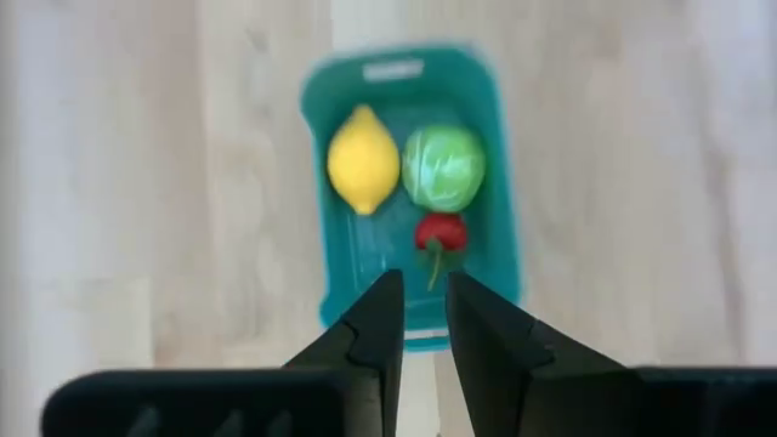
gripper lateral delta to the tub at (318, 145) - left: 5 centimetres
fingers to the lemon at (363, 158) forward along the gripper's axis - 10 centimetres
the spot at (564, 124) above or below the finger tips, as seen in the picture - above
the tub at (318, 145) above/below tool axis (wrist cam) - up: 2 centimetres
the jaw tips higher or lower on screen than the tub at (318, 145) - lower
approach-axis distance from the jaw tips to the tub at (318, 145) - 12 centimetres
